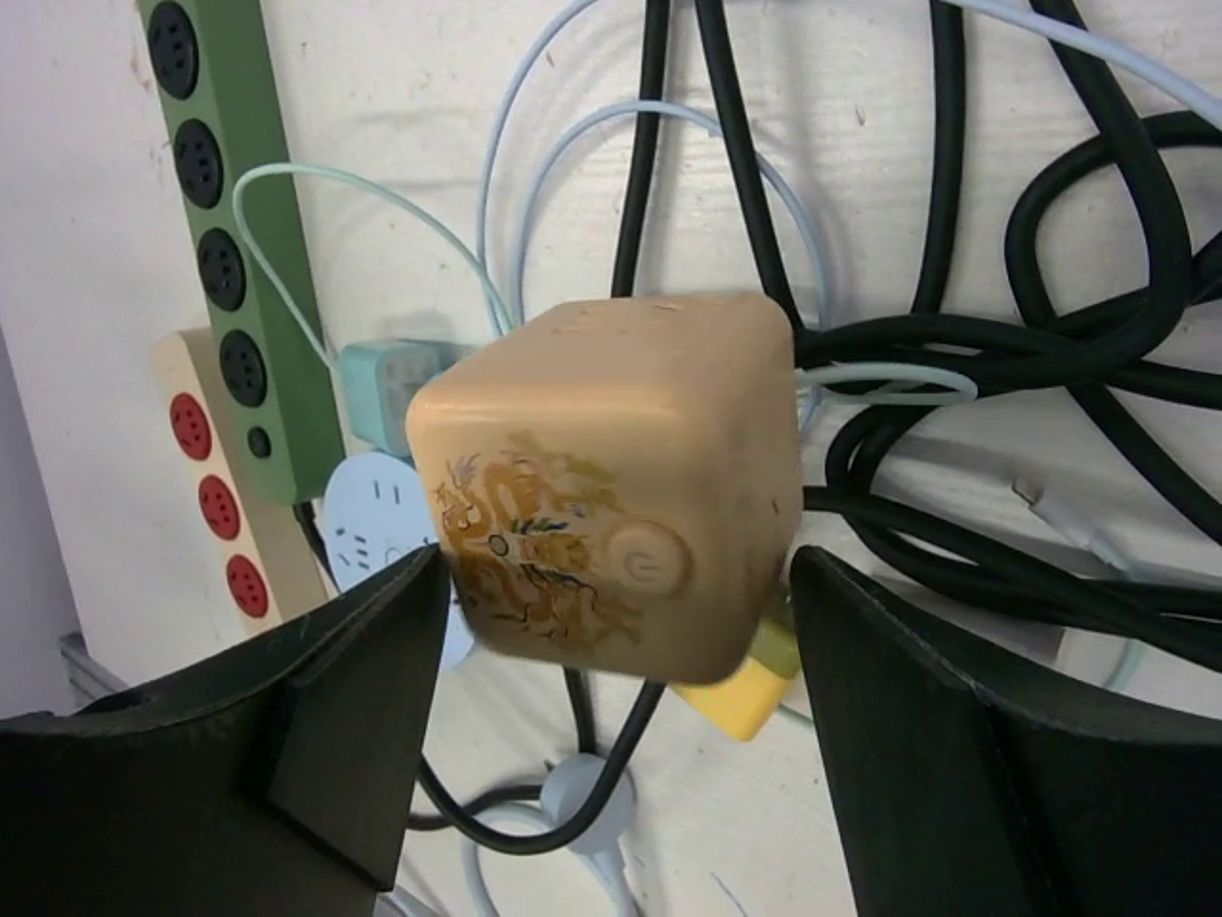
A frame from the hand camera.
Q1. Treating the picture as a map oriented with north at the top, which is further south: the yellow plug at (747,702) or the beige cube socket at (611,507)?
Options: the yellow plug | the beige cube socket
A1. the yellow plug

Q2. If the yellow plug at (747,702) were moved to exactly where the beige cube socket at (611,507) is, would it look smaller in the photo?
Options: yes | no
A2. no

